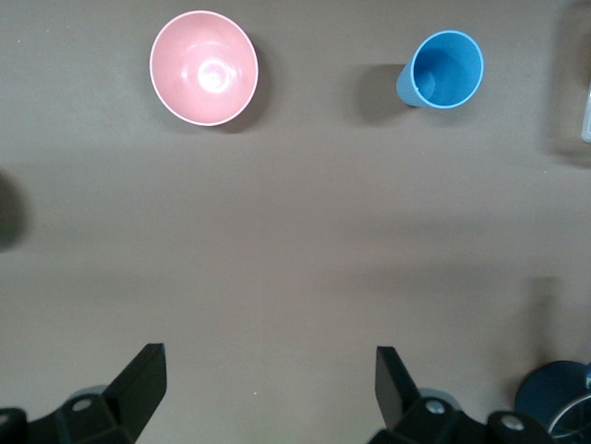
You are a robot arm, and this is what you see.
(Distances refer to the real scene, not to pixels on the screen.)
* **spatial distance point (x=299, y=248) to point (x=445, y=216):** 22.7 cm
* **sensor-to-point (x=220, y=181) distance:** 52.7 cm
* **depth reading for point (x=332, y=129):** 51.4 cm
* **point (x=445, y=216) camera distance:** 54.2 cm
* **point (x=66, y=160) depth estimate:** 51.8 cm
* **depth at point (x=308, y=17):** 48.3 cm
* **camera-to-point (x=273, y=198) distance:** 53.3 cm
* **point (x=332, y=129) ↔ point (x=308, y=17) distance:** 15.4 cm
